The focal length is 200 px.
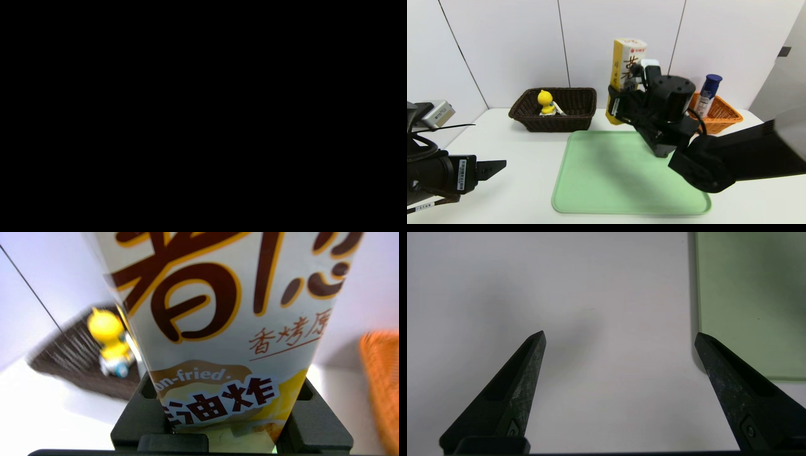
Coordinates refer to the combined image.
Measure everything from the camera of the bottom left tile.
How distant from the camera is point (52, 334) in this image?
1.954ft

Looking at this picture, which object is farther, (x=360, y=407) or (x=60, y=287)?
(x=60, y=287)

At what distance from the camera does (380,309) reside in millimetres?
272

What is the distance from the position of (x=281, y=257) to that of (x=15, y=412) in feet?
1.801

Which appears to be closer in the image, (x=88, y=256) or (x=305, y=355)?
(x=305, y=355)

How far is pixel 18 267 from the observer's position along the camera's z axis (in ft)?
1.617

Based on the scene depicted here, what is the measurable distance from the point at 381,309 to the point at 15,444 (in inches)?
23.81

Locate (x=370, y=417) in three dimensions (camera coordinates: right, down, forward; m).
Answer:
(0.244, 0.104, 0.289)

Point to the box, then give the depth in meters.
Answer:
(225, 325), 0.047 meters

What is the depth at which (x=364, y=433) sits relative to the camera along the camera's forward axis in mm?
273

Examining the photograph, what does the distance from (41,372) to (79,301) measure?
8.96 inches

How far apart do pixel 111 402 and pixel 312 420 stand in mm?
385

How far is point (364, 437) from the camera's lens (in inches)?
10.58

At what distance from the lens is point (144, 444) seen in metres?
0.060

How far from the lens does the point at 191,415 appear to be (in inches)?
2.62

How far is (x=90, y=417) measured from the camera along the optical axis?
1.190 feet

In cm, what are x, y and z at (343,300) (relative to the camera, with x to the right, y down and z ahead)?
(20.0, -6.2, 28.3)

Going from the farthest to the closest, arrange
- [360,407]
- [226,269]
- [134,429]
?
[360,407] > [134,429] > [226,269]
